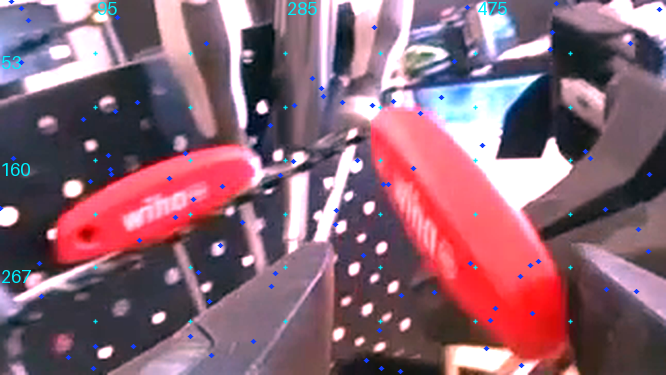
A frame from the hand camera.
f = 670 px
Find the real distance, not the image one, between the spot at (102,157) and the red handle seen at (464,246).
193 millimetres

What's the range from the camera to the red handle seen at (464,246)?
Estimated at 114 millimetres.

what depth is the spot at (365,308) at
About 379 millimetres from the camera.

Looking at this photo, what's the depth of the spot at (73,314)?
That's 253 millimetres.

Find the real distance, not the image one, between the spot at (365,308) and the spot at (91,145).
Roughly 180 millimetres in a straight line.

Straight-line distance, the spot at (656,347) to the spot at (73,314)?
Looks like 224 millimetres.

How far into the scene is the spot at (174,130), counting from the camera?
Depth: 290 millimetres.

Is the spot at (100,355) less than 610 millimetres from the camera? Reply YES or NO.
YES

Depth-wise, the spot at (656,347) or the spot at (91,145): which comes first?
The spot at (656,347) is the nearer one.

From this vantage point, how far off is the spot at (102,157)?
Roughly 269 millimetres.

